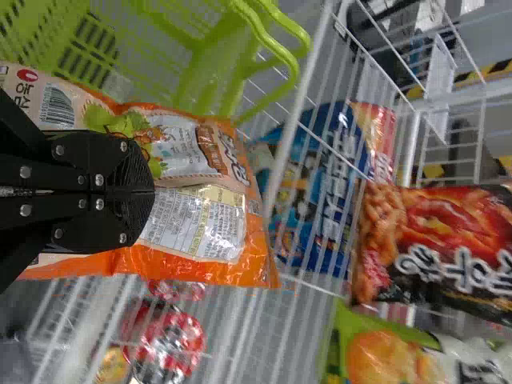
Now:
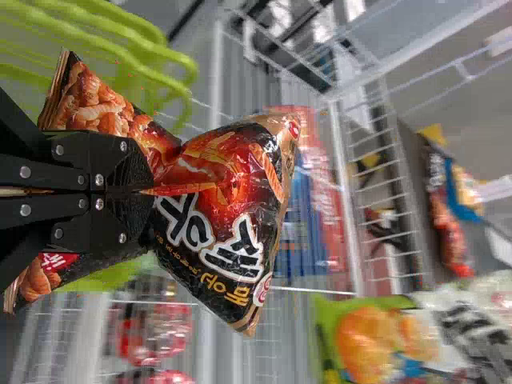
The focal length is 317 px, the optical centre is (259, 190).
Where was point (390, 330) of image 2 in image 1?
[405, 362]
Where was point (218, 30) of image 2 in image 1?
[324, 12]
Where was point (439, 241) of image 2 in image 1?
hidden
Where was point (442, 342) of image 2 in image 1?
out of view
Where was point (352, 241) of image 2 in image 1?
hidden
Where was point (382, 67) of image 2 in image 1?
[488, 90]
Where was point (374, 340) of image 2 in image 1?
[386, 365]
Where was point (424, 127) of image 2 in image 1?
[505, 153]
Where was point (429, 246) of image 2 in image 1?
hidden
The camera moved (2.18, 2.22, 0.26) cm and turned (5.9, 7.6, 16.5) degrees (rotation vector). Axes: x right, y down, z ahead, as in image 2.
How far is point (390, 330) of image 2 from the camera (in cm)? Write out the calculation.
Match in image 1: (405, 362)
Lens distortion: small
Corrected for the turn = (405, 362) rotated by (-5.9, -7.6, -16.5) degrees = (410, 350)
Shift in x = 410 - 390 = 20 px
Pixels from centre = 410 - 259 = 151 px
Depth = (focal length * move right - pixels from centre * move ahead) / shift = (317 * 2.18 - 151 * 0.26) / 20 = (691.06 - 39.26) / 20 = 651.8 / 20 = 32.6 cm
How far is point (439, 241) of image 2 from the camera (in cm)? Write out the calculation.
Match in image 1: hidden, so can't triangulate
Estimated depth ≈ 124.2 cm
